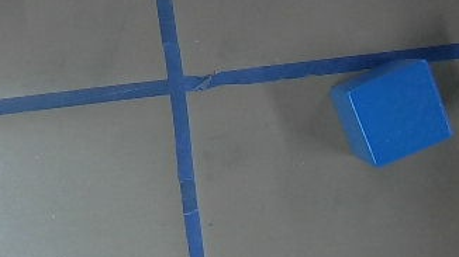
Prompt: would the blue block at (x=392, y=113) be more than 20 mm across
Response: Yes

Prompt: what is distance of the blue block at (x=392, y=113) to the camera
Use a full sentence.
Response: Measured from the camera, the blue block at (x=392, y=113) is 0.377 m away.

